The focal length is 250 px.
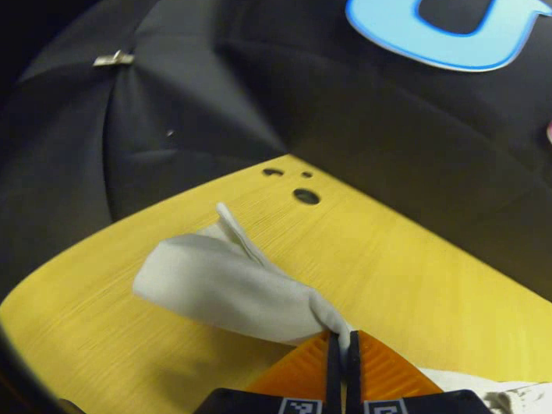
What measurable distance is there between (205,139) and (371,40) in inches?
16.80

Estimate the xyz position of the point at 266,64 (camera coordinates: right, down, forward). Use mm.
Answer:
(-38, -295, 393)

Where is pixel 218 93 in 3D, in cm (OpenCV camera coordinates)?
(-14.4, -28.3, 49.8)

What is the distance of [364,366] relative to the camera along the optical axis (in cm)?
8.2

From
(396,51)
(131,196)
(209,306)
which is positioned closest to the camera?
(209,306)

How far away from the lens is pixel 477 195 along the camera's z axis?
1.064ft

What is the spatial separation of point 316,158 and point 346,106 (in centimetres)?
14.2

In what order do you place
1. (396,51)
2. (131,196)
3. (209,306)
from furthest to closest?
(131,196) → (396,51) → (209,306)

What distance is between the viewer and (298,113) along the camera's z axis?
0.436 meters

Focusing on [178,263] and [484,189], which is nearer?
[178,263]

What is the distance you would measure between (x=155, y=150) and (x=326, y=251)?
0.487m

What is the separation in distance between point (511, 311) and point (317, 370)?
497 millimetres

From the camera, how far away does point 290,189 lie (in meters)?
0.468

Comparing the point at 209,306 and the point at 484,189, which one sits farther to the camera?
the point at 484,189

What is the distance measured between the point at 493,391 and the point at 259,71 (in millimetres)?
666

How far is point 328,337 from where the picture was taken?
11.4cm

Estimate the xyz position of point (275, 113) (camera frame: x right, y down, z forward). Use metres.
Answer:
(-0.010, -0.209, 0.467)

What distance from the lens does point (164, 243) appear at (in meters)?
0.161

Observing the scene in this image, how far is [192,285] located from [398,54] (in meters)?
0.390

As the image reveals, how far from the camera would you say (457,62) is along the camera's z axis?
222 millimetres

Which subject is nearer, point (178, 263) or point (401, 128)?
point (178, 263)

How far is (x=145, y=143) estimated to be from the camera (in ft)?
1.759

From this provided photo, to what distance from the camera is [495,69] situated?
19.5cm
